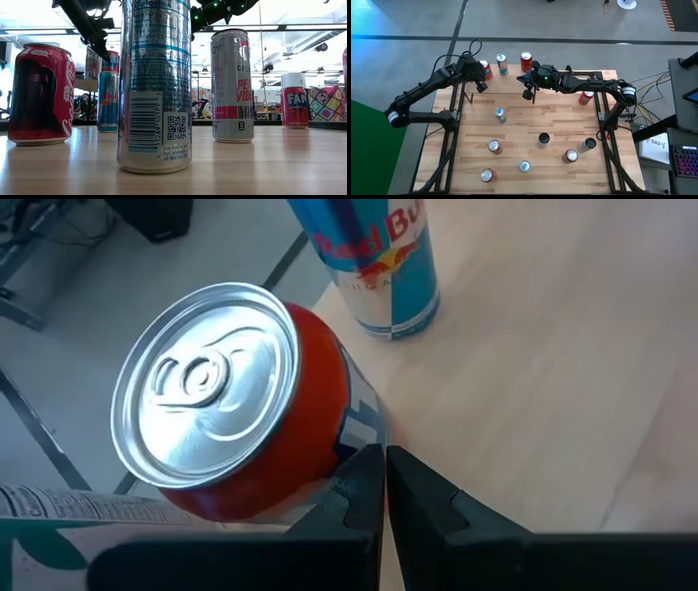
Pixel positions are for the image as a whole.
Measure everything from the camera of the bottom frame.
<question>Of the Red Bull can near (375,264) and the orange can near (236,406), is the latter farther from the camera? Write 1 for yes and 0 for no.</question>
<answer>0</answer>
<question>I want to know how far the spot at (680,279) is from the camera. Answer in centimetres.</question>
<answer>Estimated at 17.1 centimetres.</answer>
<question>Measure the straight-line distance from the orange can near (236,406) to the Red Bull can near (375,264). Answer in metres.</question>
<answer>Just about 0.085 metres.</answer>
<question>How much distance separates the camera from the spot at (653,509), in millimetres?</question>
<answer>Maybe 145 millimetres.</answer>
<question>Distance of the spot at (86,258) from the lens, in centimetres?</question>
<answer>I'd estimate 223.9 centimetres.</answer>
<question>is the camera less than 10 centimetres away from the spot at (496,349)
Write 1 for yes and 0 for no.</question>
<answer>0</answer>
